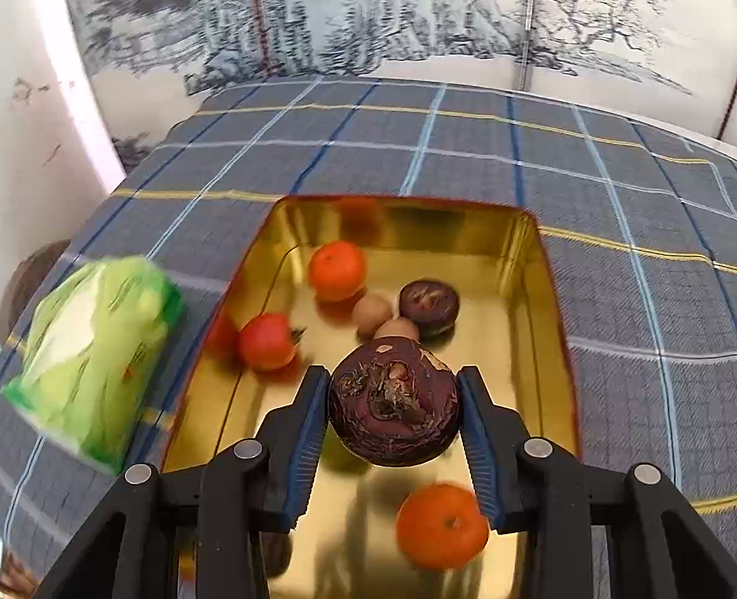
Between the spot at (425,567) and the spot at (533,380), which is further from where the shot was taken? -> spot at (533,380)
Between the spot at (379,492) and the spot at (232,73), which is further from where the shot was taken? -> spot at (232,73)
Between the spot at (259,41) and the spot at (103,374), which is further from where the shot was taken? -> spot at (259,41)
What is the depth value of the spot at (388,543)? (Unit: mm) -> 156
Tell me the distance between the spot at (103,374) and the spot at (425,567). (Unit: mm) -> 185
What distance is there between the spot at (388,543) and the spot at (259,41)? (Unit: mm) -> 770
